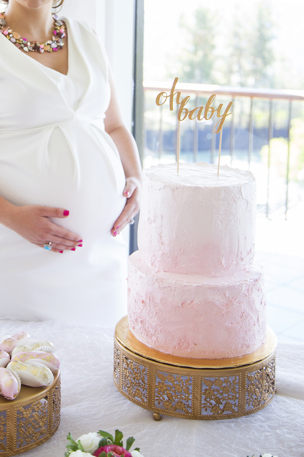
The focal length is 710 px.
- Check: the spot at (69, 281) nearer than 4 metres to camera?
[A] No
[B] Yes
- B
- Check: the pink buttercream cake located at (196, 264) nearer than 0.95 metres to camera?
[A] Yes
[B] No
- B
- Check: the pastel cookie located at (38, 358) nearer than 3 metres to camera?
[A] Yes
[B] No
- A
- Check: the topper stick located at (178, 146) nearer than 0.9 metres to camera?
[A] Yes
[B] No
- B
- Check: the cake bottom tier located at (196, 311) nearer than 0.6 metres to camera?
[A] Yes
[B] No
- B
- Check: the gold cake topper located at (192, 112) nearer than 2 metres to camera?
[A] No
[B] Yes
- B
